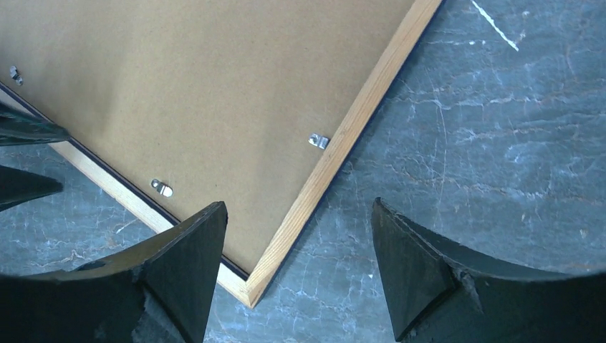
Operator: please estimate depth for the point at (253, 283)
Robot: about 23.2 centimetres
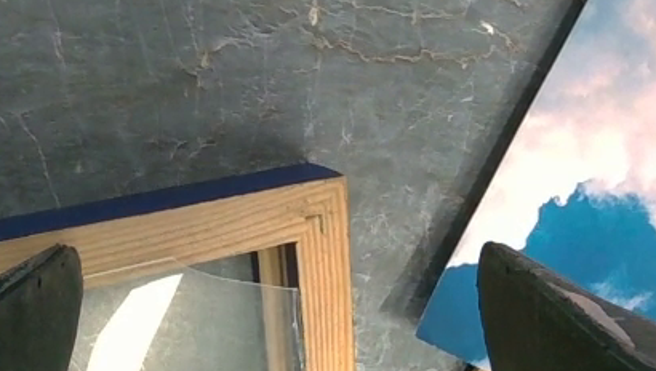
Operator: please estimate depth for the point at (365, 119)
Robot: about 19.9 centimetres
